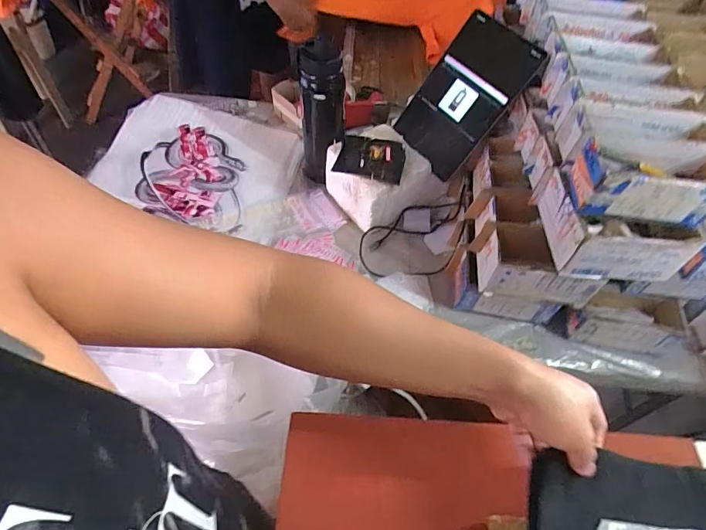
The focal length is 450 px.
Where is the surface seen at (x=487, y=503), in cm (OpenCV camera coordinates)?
(13.4, 23.6, 44.5)

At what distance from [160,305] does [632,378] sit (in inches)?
28.34

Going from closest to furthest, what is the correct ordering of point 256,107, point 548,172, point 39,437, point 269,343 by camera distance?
point 39,437 → point 269,343 → point 548,172 → point 256,107

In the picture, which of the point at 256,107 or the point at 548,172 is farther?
the point at 256,107

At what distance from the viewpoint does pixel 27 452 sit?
6.61 inches

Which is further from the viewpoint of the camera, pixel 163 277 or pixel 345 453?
pixel 345 453

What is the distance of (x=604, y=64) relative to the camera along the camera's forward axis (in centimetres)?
66.7

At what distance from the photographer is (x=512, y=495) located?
0.442 meters

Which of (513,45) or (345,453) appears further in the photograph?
(513,45)

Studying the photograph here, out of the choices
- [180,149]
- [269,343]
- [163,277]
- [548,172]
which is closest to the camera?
[163,277]

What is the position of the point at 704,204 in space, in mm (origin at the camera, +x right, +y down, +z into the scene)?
(407, -70, 519)

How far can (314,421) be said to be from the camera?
1.624 feet

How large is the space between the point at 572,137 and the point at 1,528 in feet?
2.117

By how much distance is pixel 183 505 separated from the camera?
10.40 inches

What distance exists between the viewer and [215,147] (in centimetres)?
94.1

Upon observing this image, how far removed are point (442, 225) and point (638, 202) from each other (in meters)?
0.359

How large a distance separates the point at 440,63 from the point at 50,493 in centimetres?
84.1

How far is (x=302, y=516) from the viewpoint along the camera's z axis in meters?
0.469

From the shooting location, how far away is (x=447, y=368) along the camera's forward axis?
0.359 metres

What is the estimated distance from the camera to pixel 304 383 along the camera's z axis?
2.666 feet

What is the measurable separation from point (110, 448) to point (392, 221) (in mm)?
690

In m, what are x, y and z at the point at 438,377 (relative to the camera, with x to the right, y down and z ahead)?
(0.069, 0.091, 0.364)

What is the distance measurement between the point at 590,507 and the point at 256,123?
0.933 m
